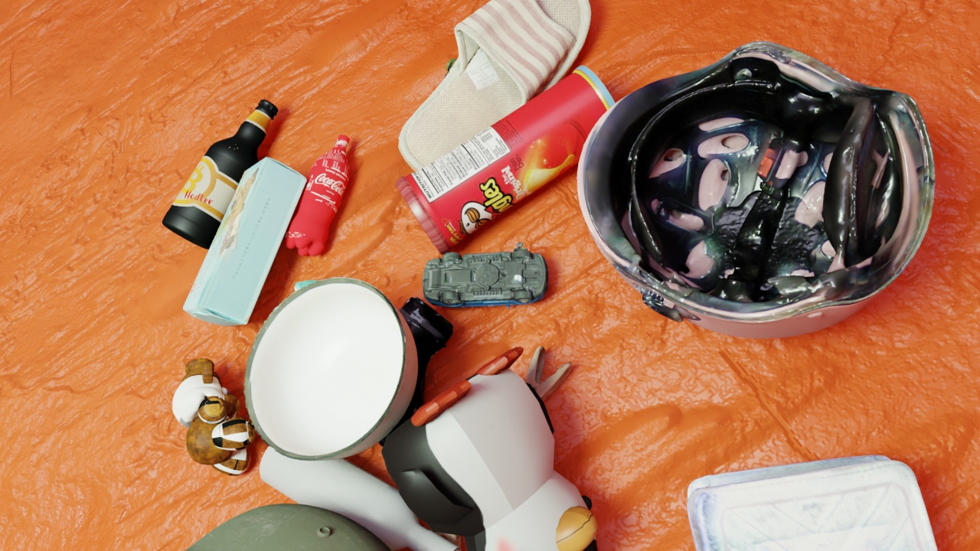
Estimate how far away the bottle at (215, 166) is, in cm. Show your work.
Edge pixels: (263, 99), (186, 239)
Actual size parallel to the image plane ~ 18.2 cm
Size in the image = sqrt((263 - 186)**2 + (239 - 99)**2) = 160 px
Focal length ~ 700 px
Depth = focal length * actual size / size in the image = 700 * 18.2 / 160 = 79.6 cm
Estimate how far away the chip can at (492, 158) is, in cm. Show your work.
Edge pixels: (416, 219), (611, 95)
Actual size parallel to the image plane ~ 22.7 cm
Size in the image = sqrt((611 - 416)**2 + (219 - 95)**2) = 231 px
Depth = focal length * actual size / size in the image = 700 * 22.7 / 231 = 68.8 cm
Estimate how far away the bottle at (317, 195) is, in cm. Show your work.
Edge pixels: (344, 135), (300, 255)
Actual size parallel to the image plane ~ 13.8 cm
Size in the image = sqrt((344 - 300)**2 + (255 - 135)**2) = 128 px
Depth = focal length * actual size / size in the image = 700 * 13.8 / 128 = 75.5 cm
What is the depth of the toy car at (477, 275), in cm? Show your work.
Edge pixels: (422, 283), (547, 271)
Actual size parallel to the image plane ~ 11.9 cm
Size in the image = sqrt((547 - 422)**2 + (283 - 271)**2) = 126 px
Depth = focal length * actual size / size in the image = 700 * 11.9 / 126 = 66.1 cm
